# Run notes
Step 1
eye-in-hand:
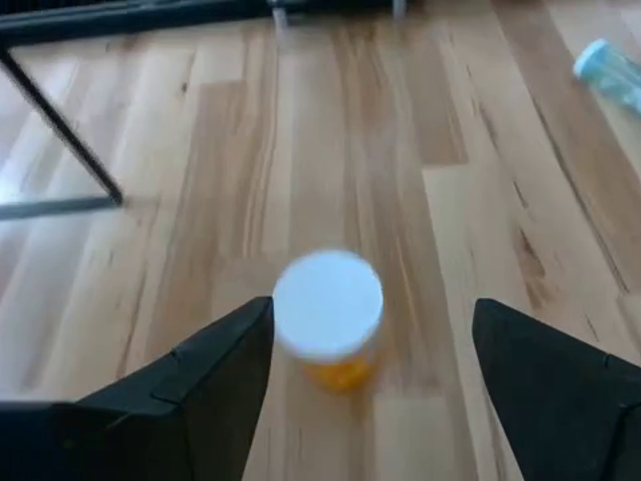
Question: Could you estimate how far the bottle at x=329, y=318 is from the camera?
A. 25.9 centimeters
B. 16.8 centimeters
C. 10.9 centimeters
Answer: B. 16.8 centimeters

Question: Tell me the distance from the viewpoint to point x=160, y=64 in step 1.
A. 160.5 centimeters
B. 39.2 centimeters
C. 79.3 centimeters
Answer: B. 39.2 centimeters

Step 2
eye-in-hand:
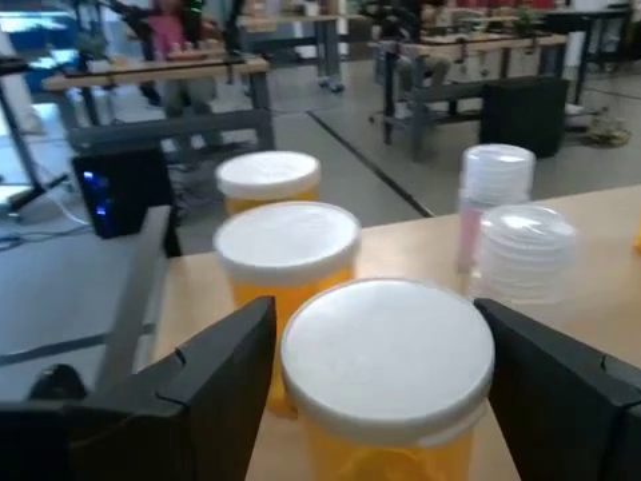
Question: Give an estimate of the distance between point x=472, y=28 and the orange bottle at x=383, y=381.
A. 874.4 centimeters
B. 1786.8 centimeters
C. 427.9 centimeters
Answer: C. 427.9 centimeters

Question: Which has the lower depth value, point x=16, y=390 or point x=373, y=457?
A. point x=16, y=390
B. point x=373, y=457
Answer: B. point x=373, y=457

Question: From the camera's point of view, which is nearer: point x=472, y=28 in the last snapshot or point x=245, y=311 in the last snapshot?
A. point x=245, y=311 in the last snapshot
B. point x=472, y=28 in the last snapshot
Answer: A. point x=245, y=311 in the last snapshot

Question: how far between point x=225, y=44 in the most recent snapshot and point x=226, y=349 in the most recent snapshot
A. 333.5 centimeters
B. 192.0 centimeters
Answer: A. 333.5 centimeters

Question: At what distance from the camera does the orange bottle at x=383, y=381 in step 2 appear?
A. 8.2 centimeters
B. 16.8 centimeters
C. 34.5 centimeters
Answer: A. 8.2 centimeters

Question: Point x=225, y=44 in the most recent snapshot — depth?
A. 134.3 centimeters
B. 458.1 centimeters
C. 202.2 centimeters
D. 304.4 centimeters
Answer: D. 304.4 centimeters

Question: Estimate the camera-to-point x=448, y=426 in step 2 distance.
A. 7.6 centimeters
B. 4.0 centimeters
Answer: A. 7.6 centimeters

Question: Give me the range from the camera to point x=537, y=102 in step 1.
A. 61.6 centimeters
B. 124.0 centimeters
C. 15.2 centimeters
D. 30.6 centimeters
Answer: D. 30.6 centimeters

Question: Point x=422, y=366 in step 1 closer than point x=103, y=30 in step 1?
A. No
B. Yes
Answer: B. Yes

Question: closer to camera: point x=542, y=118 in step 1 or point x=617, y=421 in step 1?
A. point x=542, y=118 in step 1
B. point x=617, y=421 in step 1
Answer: B. point x=617, y=421 in step 1

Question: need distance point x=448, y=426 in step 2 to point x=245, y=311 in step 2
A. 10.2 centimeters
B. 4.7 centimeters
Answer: B. 4.7 centimeters

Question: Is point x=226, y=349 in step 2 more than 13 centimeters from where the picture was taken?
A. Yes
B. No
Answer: B. No

